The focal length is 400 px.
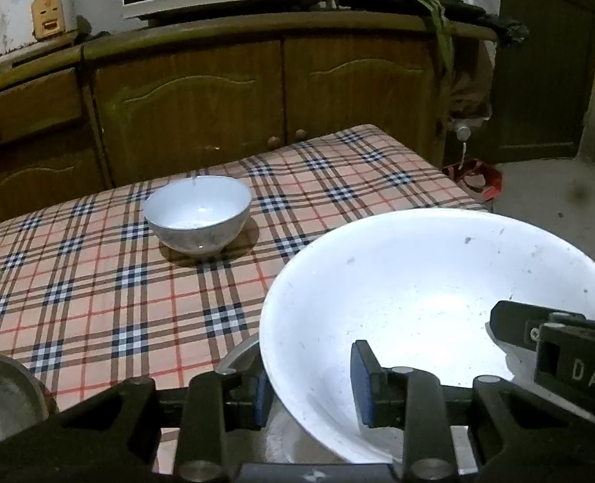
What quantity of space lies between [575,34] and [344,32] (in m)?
1.597

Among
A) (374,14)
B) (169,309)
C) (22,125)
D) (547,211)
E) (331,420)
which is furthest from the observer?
(547,211)

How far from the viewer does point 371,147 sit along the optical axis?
2.360 ft

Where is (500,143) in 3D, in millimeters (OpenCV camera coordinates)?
(968, -485, 1672)

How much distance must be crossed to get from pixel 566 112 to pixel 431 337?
2156 mm

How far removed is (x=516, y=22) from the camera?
0.868 metres

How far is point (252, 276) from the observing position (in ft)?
1.453

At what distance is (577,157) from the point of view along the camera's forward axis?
6.158 ft

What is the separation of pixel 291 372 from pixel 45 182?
32.50 inches

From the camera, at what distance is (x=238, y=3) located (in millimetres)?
723

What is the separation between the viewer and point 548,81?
5.035 feet

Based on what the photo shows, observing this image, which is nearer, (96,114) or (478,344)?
(478,344)

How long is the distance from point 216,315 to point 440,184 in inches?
15.82

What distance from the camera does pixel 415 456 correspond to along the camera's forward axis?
0.202ft

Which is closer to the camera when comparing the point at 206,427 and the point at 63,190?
the point at 206,427

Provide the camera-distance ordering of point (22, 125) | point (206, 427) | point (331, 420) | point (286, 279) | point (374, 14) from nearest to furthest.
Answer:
point (206, 427)
point (331, 420)
point (286, 279)
point (22, 125)
point (374, 14)

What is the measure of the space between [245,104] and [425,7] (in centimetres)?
43.4

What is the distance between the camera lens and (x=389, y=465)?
60mm

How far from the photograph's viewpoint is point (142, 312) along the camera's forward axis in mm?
396

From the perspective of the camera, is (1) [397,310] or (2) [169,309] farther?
(2) [169,309]

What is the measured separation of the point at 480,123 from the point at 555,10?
1.029m

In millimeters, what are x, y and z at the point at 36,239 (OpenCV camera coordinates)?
(-412, -9, 521)

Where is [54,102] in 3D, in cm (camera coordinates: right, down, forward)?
(-47.1, -27.5, 62.2)
